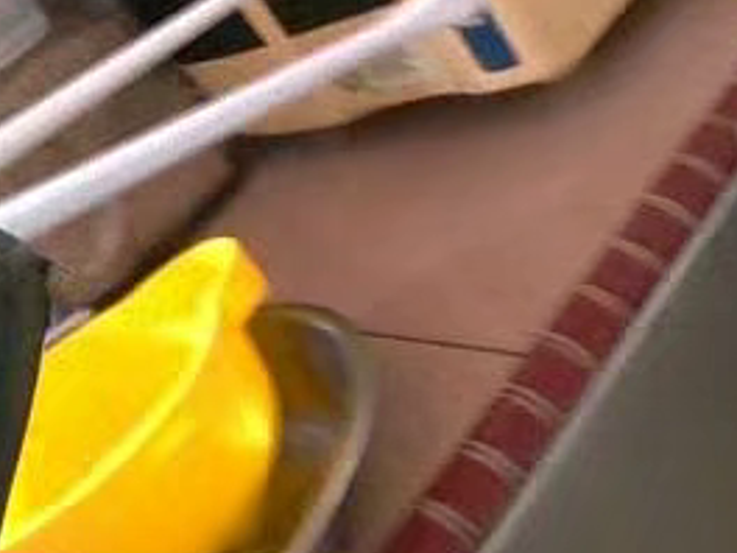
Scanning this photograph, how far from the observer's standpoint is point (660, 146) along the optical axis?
0.352m

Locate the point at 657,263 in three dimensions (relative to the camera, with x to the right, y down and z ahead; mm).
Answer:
(82, -4, 320)

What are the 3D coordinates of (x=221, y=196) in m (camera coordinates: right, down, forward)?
(-0.072, -0.040, 0.543)

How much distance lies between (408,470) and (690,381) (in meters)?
0.087

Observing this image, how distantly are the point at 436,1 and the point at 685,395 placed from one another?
0.147 m

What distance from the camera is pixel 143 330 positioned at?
34.3cm

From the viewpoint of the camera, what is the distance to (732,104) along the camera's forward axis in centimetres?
34.8

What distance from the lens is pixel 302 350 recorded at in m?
0.315

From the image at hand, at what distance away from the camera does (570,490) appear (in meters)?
0.297

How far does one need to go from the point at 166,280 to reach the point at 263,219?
15.9cm

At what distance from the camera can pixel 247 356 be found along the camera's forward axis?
0.301 metres

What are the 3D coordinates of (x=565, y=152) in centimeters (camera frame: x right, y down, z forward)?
(6.7, -4.3, 38.2)

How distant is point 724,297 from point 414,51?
0.145 metres

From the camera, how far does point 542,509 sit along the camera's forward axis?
29.1cm

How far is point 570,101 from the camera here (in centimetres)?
40.9

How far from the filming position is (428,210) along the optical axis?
0.411 meters

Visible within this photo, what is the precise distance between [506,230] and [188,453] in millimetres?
142

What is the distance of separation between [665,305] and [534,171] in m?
0.085
